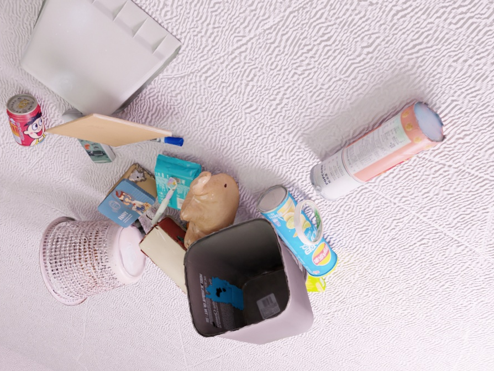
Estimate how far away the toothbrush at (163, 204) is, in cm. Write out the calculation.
Opposite edges: (173, 177), (153, 226)
Physical size parallel to the image plane ≈ 10.9 cm
Size in the image = √((173 − 153)² + (226 − 177)²) = 53 px
Focal length ≈ 510 px
Distance = focal length × physical size / size in the image = 510 × 10.9 / 53 = 104.9 cm
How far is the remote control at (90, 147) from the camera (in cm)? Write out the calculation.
Opposite edges: (65, 110), (109, 162)
Physical size parallel to the image plane ≈ 14.0 cm
Size in the image = √((109 − 65)² + (162 − 110)²) = 68 px
Distance = focal length × physical size / size in the image = 510 × 14.0 / 68 = 105.0 cm
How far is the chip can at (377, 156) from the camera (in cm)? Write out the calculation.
Opposite edges: (312, 186), (439, 116)
Physical size parallel to the image plane ≈ 22.8 cm
Size in the image = √((439 − 312)² + (186 − 116)²) = 145 px
Distance = focal length × physical size / size in the image = 510 × 22.8 / 145 = 80.2 cm
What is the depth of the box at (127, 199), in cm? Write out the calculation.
Opposite edges: (152, 173), (112, 220)
Physical size parallel to the image plane ≈ 13.7 cm
Size in the image = √((152 − 112)² + (220 − 173)²) = 62 px
Distance = focal length × physical size / size in the image = 510 × 13.7 / 62 = 112.7 cm
